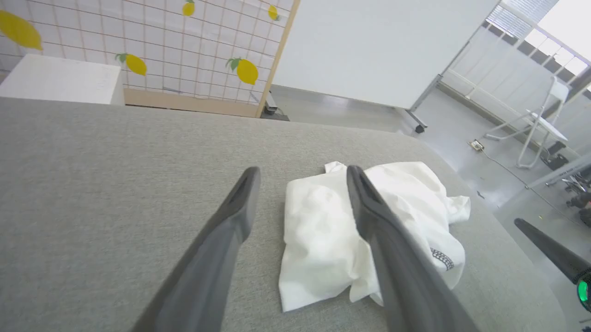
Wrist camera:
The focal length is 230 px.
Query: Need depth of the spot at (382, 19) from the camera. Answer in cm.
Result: 103.5
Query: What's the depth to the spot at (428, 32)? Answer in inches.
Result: 46.0
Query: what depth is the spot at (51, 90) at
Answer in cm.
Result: 51.4
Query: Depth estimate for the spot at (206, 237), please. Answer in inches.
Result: 2.9
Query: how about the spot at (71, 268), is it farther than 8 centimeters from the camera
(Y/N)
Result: Y
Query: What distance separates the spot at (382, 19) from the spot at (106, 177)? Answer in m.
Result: 1.210
